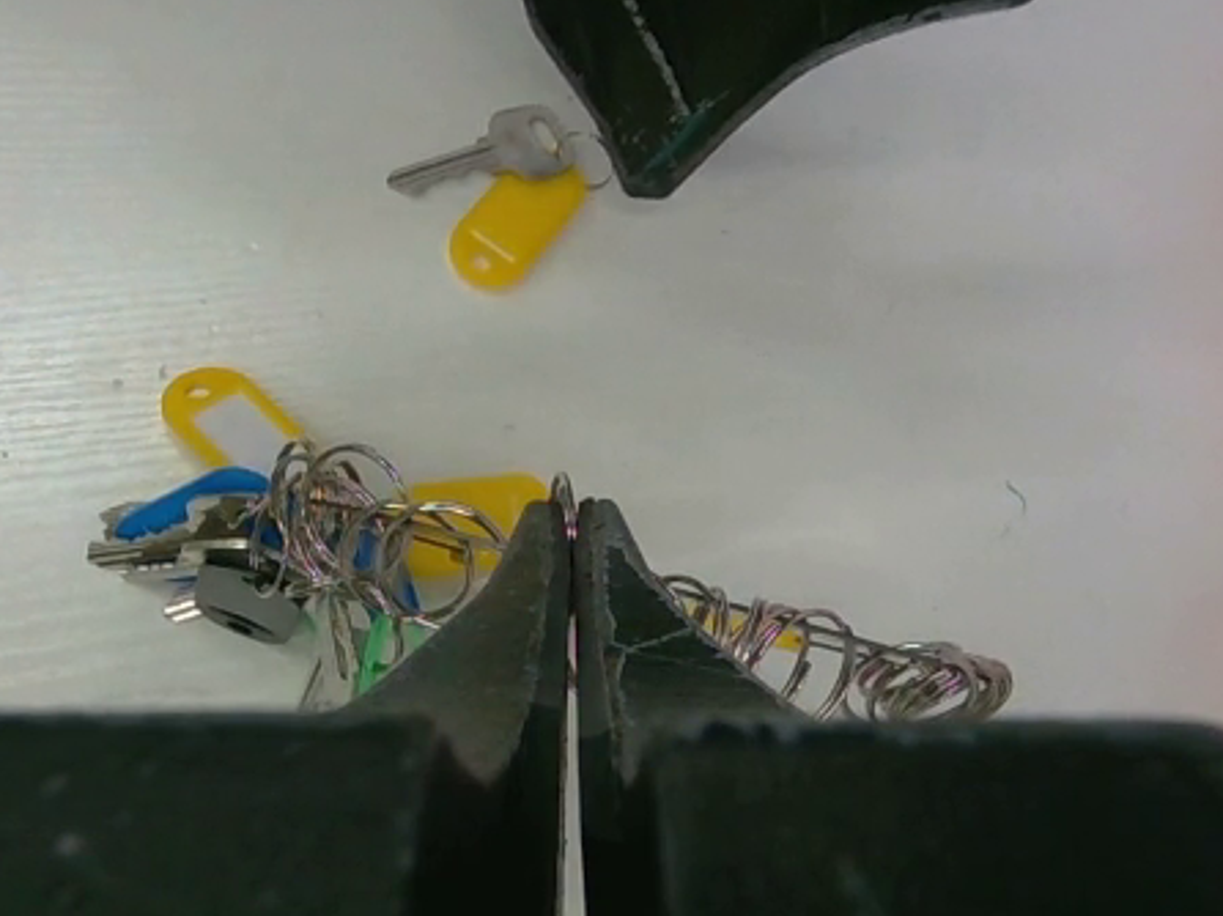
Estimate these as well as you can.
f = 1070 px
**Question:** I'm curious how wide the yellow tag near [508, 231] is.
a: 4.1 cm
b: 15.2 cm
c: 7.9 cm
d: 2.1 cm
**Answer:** d

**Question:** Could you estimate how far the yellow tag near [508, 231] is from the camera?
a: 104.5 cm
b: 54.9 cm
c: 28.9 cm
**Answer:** c

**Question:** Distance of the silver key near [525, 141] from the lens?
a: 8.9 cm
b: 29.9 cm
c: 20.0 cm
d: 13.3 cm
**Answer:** b

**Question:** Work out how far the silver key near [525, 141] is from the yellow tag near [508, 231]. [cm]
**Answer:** 2.9 cm

